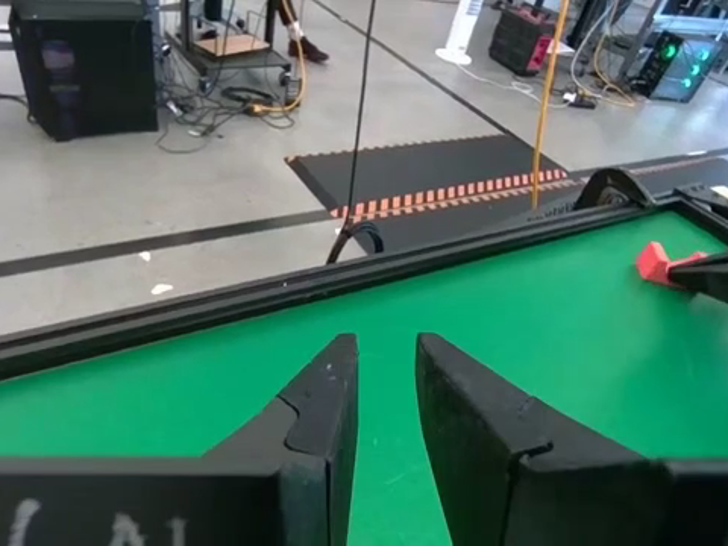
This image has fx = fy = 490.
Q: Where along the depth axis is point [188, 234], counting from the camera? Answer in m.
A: Roughly 1.763 meters from the viewpoint.
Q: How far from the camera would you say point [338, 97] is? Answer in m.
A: Roughly 2.961 meters.
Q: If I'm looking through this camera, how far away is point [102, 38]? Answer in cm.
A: Close to 187.6 centimeters.
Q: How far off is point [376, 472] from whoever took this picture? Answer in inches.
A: It's about 11.8 inches away.
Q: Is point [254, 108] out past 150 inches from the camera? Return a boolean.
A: False
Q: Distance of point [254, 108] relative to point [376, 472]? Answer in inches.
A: The distance is about 102.5 inches.
